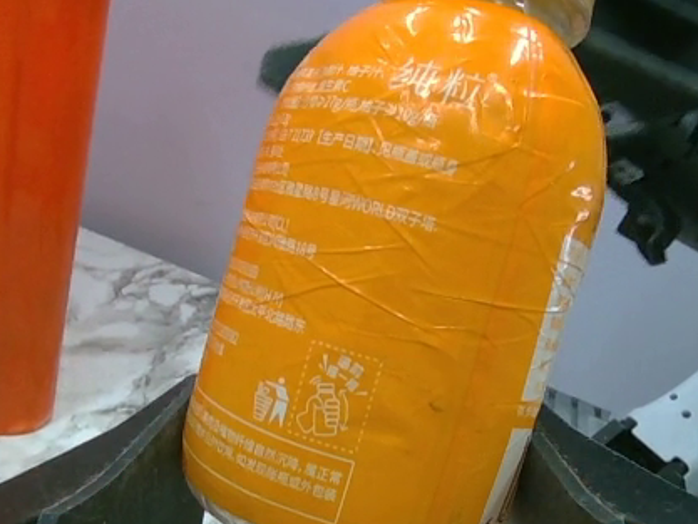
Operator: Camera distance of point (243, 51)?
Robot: Somewhere near 780mm.
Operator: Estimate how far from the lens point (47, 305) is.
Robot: Approximately 478mm.
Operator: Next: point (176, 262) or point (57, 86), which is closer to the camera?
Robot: Point (57, 86) sits closer.
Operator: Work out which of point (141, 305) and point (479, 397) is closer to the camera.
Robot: Point (479, 397) is the nearer one.
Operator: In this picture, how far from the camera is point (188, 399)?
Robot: It's about 127mm away.
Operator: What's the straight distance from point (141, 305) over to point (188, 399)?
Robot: Roughly 644mm in a straight line.
